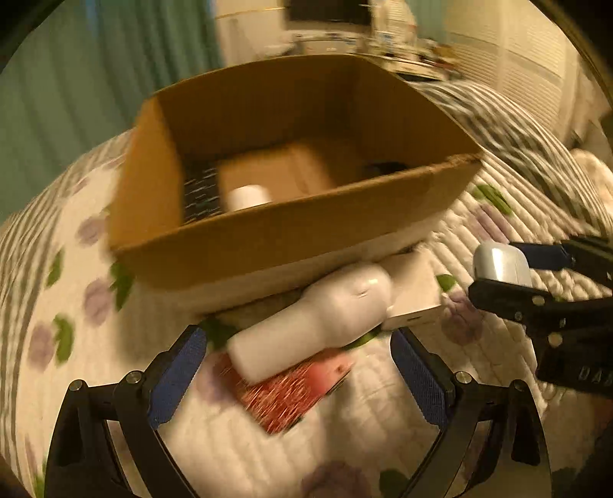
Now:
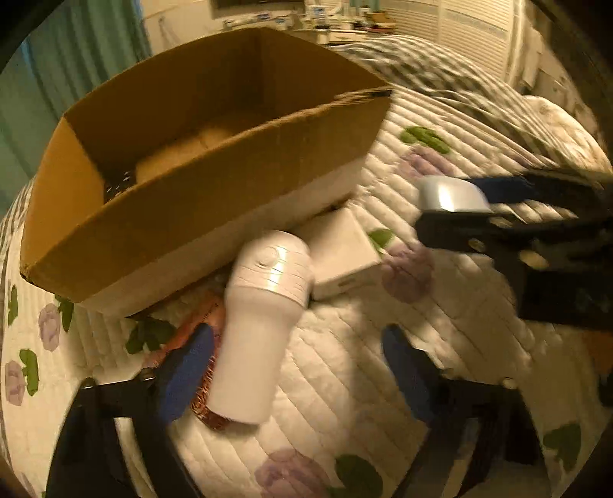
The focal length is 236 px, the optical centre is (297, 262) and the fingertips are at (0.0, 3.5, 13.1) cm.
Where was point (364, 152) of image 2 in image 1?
[447, 206]
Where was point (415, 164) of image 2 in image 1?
[481, 220]
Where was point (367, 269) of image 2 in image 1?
[431, 310]
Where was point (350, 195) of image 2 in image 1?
[423, 239]
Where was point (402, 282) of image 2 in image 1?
[456, 325]
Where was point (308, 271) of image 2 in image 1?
[385, 304]
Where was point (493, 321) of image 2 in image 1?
[523, 372]
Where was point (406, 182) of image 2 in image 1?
[471, 235]
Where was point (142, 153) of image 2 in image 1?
[223, 154]
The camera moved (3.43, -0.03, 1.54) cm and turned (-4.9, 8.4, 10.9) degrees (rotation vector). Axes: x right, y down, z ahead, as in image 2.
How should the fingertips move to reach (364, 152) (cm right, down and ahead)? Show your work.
In image 1: (447, 206)
Lens distortion: too large to triangulate
Estimated depth ≈ 13.3 cm
Right of the camera ≈ 4.3 cm
Down from the camera ≈ -7.0 cm
Offset = (right, down, depth) − fingertips = (4.3, -7.0, 13.3) − (0.0, 3.5, 13.1) = (4.3, -10.5, 0.2) cm
Between the fingers? no
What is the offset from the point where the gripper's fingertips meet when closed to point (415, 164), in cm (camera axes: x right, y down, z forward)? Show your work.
In image 1: (481, 220)
Lens distortion: too large to triangulate
Estimated depth ≈ 17.6 cm
Right of the camera ≈ 10.4 cm
Down from the camera ≈ -8.6 cm
Offset = (right, down, depth) − fingertips = (10.4, -8.6, 17.6) − (0.0, 3.5, 13.1) = (10.4, -12.1, 4.5) cm
Between the fingers? no
